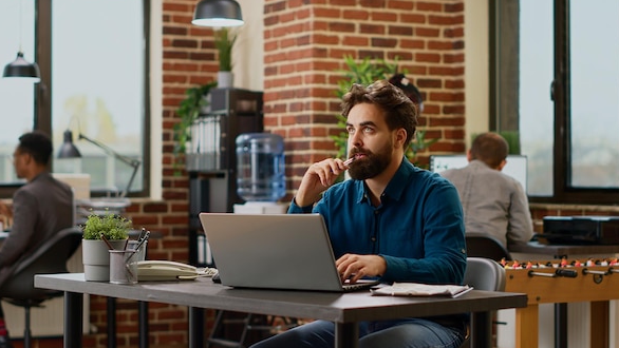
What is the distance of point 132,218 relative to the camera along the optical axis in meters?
7.49

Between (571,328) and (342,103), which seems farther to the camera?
(571,328)

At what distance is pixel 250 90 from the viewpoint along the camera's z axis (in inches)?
279

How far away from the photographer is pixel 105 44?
760cm

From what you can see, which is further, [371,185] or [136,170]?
[136,170]

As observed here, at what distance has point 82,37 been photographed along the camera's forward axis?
7.51 metres

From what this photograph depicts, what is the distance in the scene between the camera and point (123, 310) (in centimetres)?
746

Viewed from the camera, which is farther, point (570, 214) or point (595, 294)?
point (570, 214)

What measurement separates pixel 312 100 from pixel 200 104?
1106mm

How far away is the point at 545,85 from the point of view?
654 cm

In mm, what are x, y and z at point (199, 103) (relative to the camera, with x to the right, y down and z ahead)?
(-689, -438, 7234)

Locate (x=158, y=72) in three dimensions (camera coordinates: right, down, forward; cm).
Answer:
(-99, -67, 760)

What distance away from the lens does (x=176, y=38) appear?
24.9ft

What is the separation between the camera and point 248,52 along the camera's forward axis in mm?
7172

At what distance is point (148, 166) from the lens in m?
7.69

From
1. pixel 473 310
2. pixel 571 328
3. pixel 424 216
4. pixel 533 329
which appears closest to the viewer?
pixel 473 310

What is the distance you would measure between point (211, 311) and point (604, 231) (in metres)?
3.04

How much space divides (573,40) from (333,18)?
132 centimetres

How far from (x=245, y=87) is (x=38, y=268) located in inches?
74.6

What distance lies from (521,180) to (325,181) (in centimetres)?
305

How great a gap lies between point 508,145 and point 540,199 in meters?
0.37

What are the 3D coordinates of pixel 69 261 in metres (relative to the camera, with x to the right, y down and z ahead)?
(-1.40, 0.51, 6.76)

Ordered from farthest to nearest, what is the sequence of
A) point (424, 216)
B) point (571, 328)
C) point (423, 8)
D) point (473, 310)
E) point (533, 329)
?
point (423, 8) → point (571, 328) → point (533, 329) → point (424, 216) → point (473, 310)
